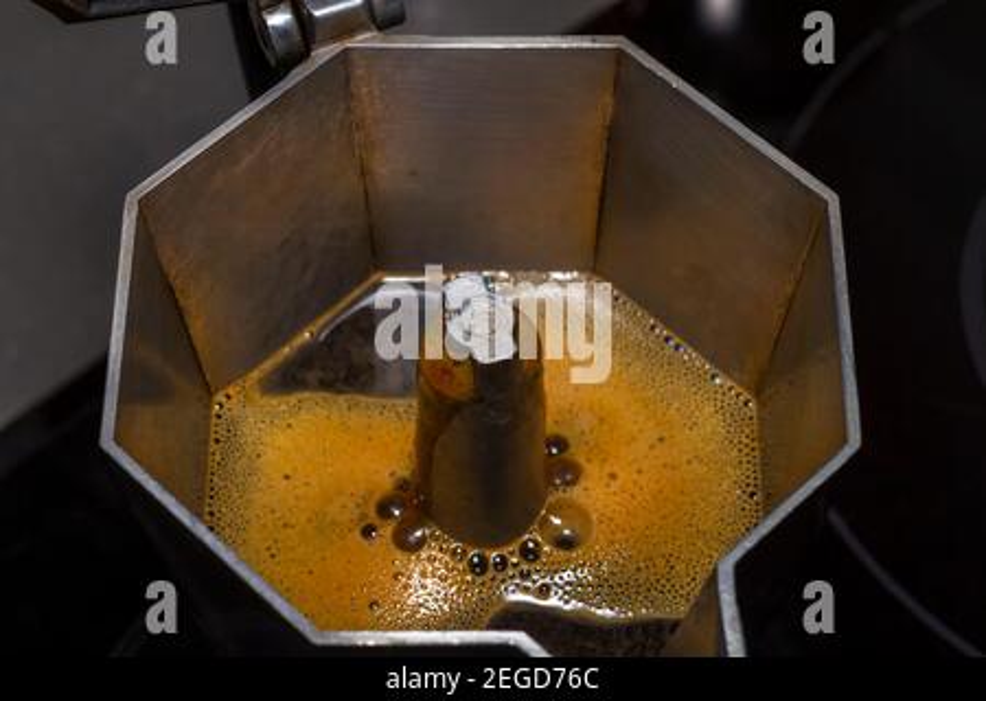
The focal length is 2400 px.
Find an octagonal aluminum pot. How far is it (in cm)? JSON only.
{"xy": [472, 209], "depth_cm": 35.5}
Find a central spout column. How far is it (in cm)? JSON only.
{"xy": [483, 437], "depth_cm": 31.9}
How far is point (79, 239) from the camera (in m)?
0.335
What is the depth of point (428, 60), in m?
0.332
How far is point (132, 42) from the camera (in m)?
0.353
